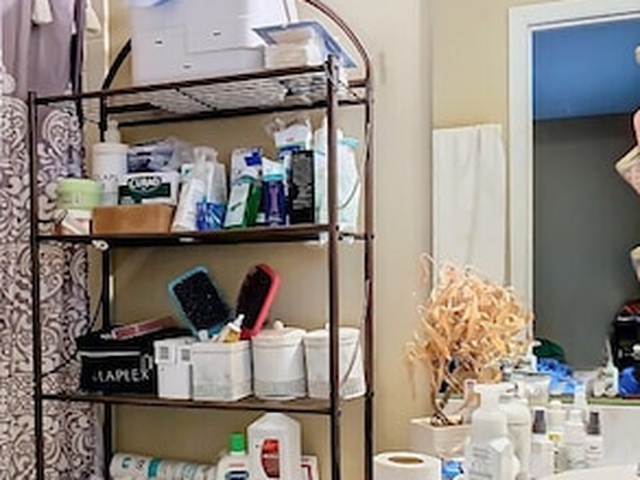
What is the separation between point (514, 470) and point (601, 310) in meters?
0.45

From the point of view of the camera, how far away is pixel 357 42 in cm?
150

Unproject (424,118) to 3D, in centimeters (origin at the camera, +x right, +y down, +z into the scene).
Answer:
(19, -22, 147)

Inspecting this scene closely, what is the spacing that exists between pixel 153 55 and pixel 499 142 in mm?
643

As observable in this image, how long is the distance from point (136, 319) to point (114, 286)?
9cm

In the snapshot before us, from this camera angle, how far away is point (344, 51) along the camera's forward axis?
4.92 ft

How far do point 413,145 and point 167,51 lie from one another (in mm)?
482

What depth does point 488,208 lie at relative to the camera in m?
1.45

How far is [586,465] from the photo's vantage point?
1.30 meters

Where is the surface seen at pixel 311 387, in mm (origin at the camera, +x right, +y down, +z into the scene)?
(-17, 261, 1334)

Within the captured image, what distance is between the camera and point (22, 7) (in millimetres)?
1458

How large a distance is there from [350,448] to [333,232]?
0.47 meters

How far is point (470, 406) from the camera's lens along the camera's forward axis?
1.28 meters

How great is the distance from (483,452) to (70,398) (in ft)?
2.47

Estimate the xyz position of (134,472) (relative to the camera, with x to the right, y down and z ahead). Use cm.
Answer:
(-37, 46, 147)

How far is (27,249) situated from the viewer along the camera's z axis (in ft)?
4.71

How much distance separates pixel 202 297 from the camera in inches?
56.8

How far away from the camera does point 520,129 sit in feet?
4.74
